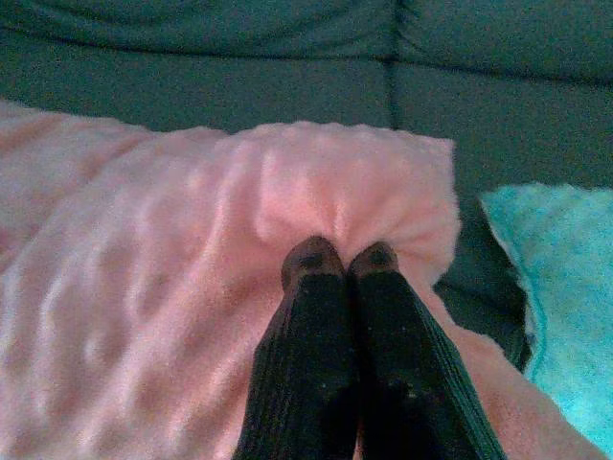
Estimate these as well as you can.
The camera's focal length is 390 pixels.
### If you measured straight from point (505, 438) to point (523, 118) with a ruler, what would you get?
Roughly 37.2 cm.

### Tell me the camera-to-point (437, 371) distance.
Somewhere near 6.0 cm.

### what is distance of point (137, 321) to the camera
That's 11.0 cm.

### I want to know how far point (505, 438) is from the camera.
Maybe 8.6 cm.

